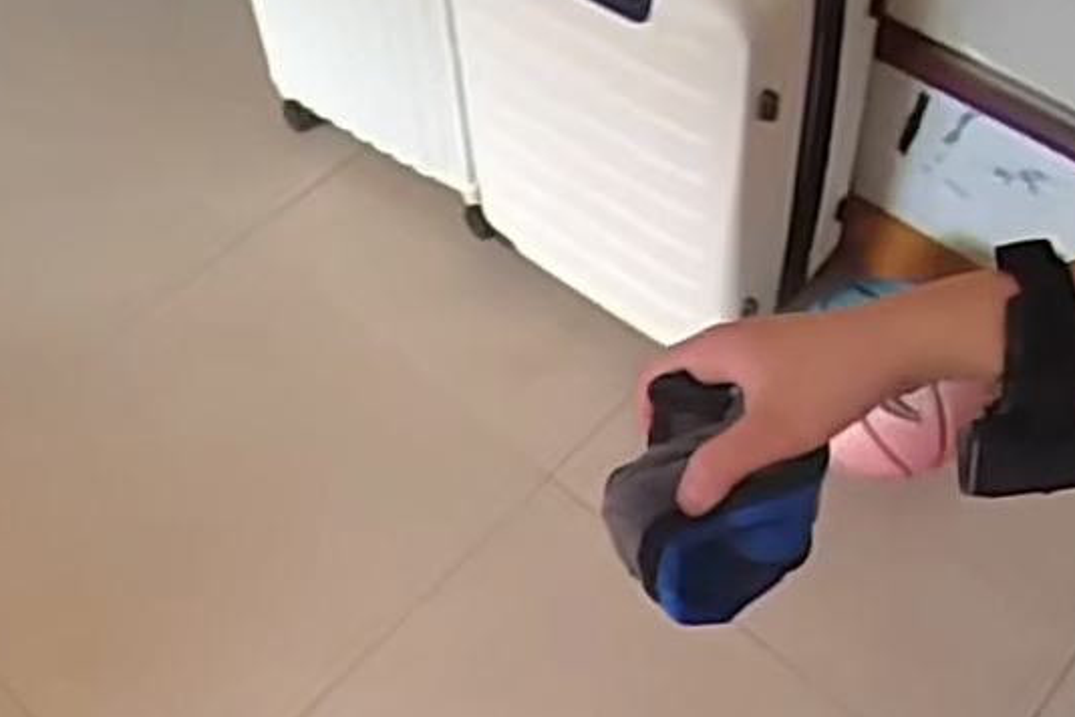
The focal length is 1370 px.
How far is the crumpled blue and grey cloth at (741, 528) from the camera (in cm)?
57.8
